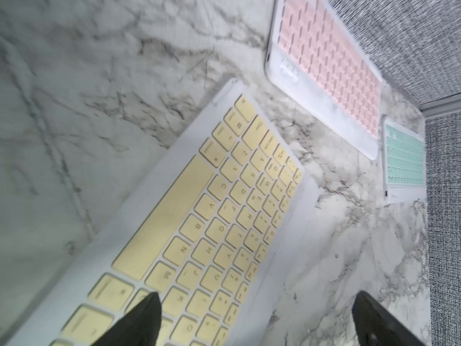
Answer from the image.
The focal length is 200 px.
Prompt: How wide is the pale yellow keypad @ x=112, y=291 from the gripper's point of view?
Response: 1.9 cm

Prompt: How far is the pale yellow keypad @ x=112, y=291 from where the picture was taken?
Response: 11.8 cm

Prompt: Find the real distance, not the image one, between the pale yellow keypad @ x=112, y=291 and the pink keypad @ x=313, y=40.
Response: 30.0 cm

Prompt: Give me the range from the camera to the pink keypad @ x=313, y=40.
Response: 24.7 cm

